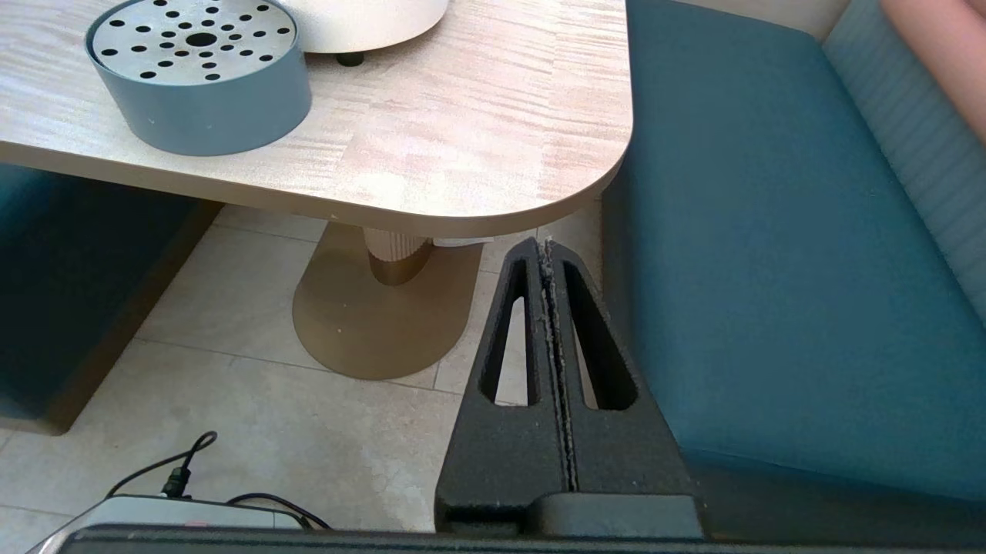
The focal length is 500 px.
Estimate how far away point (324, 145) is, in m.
0.334
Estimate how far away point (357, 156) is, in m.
0.331
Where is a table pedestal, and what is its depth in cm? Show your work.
Pixel: (385, 287)
Edge pixels: (295, 293), (466, 318)
Apparent span = √((466 - 295)² + (318 - 293)²) = 173 px
True span ≈ 38.6 cm
Distance from the camera = focal length × true span / apparent span = 500 × 38.6 / 173 = 111.6 cm
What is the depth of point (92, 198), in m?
0.777
